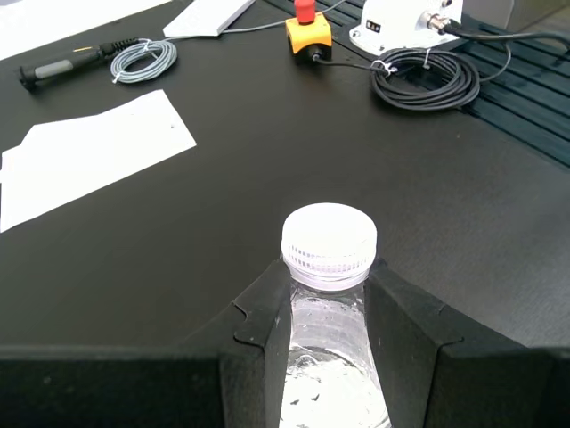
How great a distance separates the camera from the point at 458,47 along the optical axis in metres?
0.646

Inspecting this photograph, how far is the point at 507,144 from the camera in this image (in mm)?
468

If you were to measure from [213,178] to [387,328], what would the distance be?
450mm

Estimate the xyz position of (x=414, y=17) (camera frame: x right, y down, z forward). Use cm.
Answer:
(21.4, -34.8, 60.8)

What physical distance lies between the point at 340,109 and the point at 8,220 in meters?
0.529

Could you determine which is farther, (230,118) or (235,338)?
(230,118)

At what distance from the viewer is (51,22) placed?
911 millimetres

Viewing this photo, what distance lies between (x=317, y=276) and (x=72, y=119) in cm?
73.6

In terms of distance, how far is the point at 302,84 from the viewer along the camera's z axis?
63.4 centimetres

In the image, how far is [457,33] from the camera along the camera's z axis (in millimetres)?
585

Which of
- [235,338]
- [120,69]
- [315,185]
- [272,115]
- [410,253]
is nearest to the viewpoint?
[235,338]

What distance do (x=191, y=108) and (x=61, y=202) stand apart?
26.5 cm

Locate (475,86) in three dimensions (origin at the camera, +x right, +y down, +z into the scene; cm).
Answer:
(28.5, -20.2, 54.1)

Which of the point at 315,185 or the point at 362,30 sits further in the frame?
the point at 362,30

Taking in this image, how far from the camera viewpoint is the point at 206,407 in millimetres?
34

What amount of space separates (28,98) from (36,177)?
1.005 ft

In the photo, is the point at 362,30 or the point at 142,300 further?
the point at 362,30

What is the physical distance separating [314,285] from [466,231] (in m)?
0.347

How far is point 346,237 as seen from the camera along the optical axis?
9.9cm

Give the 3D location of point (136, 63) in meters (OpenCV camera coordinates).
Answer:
(-0.351, -0.337, 0.770)

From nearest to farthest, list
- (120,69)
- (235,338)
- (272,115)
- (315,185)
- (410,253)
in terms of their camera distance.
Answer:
(235,338)
(410,253)
(315,185)
(272,115)
(120,69)

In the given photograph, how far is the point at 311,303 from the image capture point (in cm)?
10.2

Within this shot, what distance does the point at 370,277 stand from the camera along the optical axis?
0.092m
